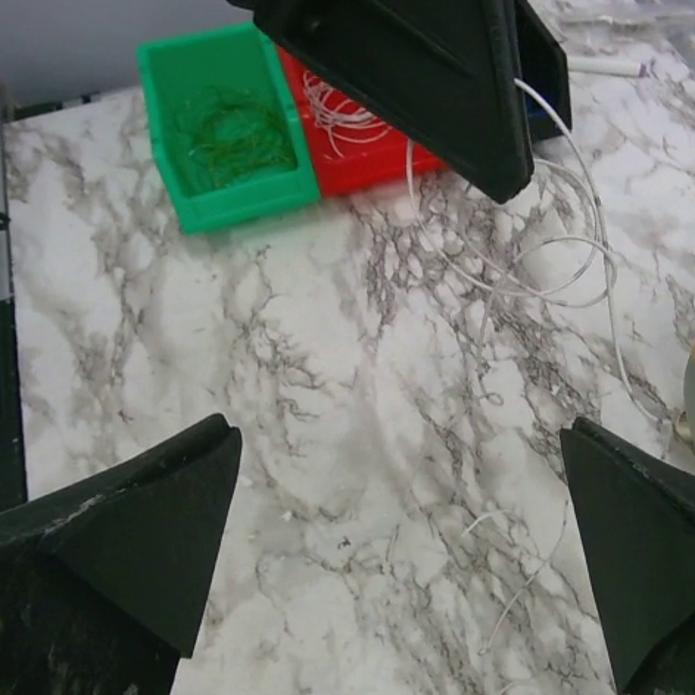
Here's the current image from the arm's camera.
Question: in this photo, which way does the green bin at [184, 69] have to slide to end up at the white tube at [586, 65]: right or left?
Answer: Right

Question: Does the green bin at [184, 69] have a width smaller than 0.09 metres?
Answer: Nope

